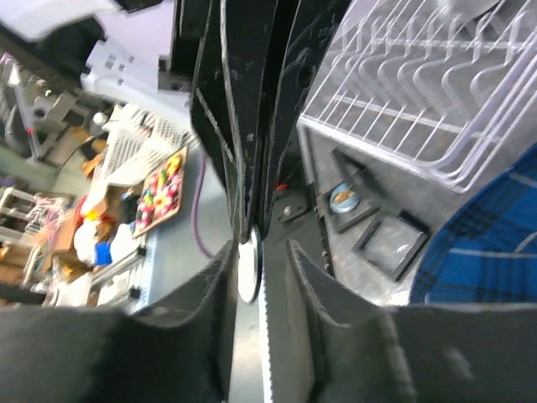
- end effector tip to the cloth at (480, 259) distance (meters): 0.274
